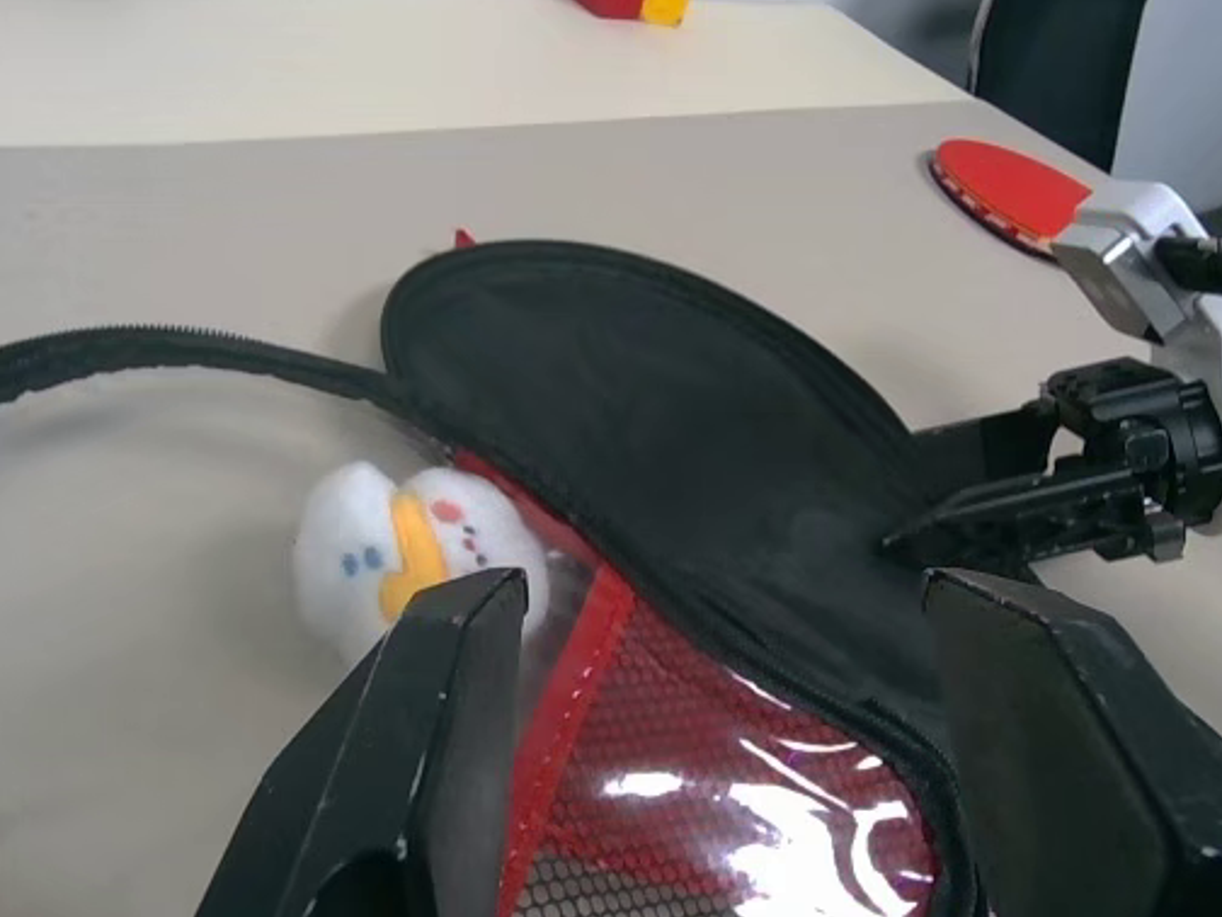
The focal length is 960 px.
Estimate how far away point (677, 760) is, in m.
0.23
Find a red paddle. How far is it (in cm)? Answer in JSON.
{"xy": [1014, 192], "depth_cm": 62.9}
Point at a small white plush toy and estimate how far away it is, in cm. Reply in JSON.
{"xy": [372, 544], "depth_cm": 20.0}
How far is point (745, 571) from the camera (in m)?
0.30
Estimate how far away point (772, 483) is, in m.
0.33
